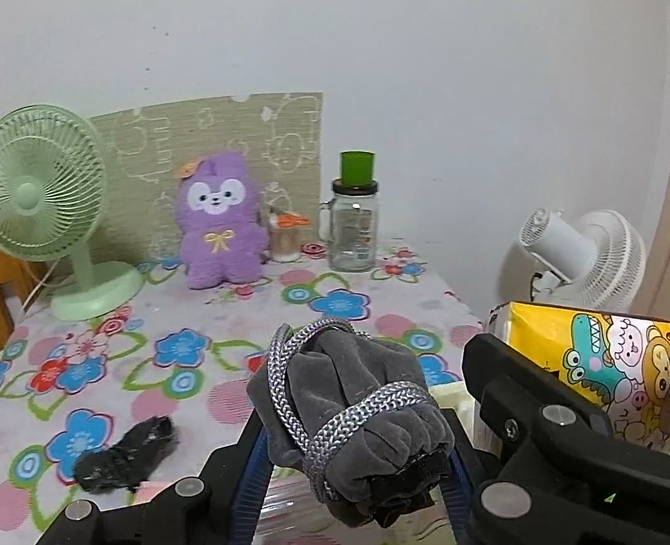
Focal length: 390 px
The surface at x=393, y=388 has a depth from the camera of 9.1 centimeters.
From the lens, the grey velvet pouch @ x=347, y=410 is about 8.7 centimeters away.
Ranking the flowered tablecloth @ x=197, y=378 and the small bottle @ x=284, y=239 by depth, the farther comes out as the small bottle.
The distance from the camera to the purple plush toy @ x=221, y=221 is 56.9 centimeters.
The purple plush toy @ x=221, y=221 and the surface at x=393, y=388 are 52.4 centimeters apart.
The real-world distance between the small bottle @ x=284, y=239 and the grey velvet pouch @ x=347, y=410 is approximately 57.3 centimeters.
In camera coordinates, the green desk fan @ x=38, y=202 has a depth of 37.7 centimeters.
